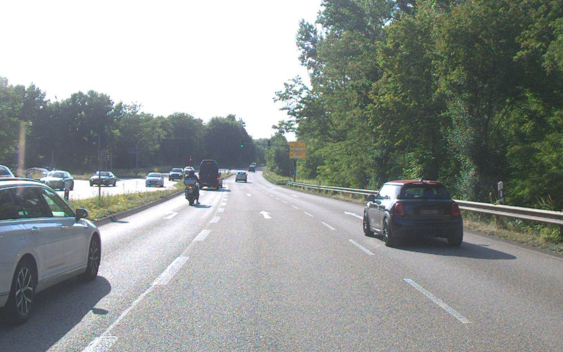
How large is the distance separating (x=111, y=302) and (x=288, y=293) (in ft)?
7.30

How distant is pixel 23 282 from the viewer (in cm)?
663

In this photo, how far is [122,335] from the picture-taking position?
617 centimetres

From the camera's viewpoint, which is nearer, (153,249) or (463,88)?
(153,249)

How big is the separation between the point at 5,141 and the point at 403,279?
166 feet

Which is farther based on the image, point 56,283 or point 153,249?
point 153,249

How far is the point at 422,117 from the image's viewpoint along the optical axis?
32534 millimetres

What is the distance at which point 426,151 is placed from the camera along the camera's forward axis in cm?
3565

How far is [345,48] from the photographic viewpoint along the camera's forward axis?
64.3m

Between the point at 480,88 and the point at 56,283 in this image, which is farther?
the point at 480,88

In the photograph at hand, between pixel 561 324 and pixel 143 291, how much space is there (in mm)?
5138

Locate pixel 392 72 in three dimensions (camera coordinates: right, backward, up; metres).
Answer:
(5.98, -34.10, 5.28)

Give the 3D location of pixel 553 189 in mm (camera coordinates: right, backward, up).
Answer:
(14264, -33204, -682)

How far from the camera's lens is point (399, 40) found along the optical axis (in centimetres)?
3350

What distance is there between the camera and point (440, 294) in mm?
8377

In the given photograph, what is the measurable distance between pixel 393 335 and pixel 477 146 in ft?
67.7

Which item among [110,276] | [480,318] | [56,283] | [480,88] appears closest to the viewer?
[480,318]

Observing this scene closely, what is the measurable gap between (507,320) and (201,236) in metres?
10.2

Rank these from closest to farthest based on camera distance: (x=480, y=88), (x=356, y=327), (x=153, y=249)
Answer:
(x=356, y=327), (x=153, y=249), (x=480, y=88)

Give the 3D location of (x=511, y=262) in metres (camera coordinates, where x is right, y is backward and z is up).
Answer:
(4.20, -11.56, -1.51)

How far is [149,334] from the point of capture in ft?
20.1

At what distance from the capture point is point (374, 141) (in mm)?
43946

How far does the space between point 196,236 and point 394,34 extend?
2161cm
